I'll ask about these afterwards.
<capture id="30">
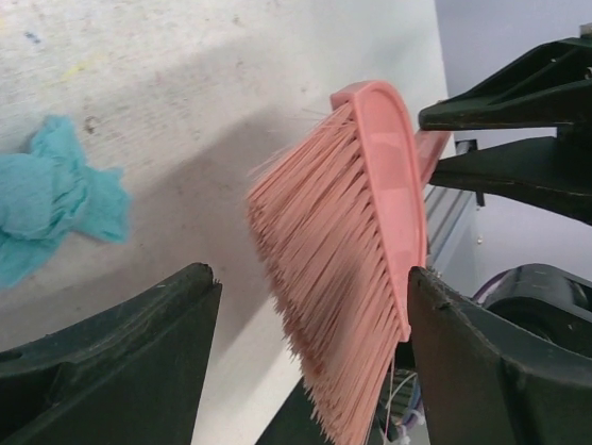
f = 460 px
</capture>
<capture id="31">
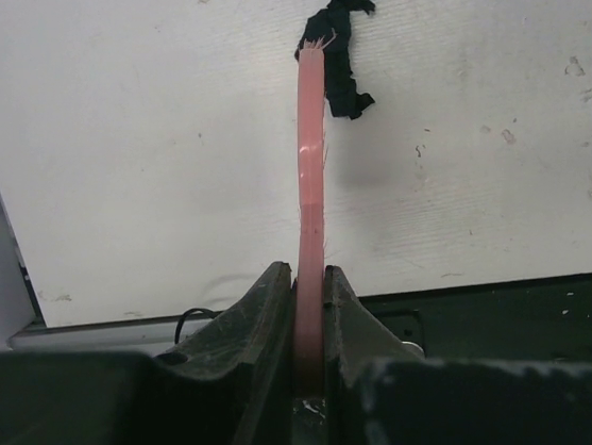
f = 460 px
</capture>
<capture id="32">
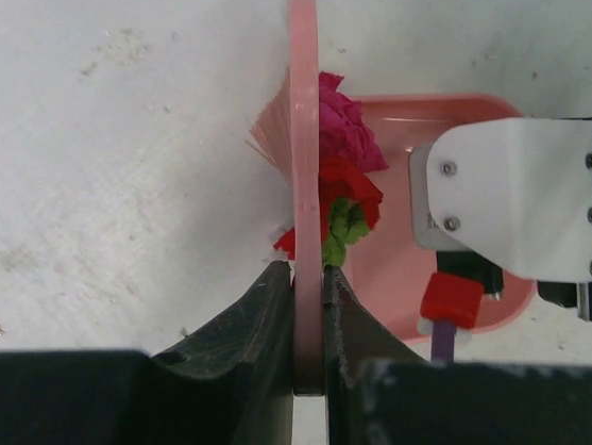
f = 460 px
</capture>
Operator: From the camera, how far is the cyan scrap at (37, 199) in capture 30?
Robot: Approx. 132 mm.
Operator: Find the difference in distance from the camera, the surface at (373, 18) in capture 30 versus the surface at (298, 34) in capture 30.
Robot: Approx. 76 mm.
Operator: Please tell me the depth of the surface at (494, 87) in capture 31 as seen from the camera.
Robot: Approx. 307 mm.
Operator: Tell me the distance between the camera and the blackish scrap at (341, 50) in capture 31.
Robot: Approx. 319 mm.
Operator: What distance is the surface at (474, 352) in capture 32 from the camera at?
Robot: Approx. 293 mm.
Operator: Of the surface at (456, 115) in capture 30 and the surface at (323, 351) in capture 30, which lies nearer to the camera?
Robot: The surface at (323, 351) in capture 30.
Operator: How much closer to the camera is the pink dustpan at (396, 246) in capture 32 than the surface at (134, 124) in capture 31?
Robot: 104 mm.
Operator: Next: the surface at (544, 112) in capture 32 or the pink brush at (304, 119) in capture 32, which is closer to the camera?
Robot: The pink brush at (304, 119) in capture 32.
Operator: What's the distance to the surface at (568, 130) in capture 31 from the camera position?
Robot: Approx. 303 mm.
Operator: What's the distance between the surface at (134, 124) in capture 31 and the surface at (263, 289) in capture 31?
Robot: Approx. 304 mm.
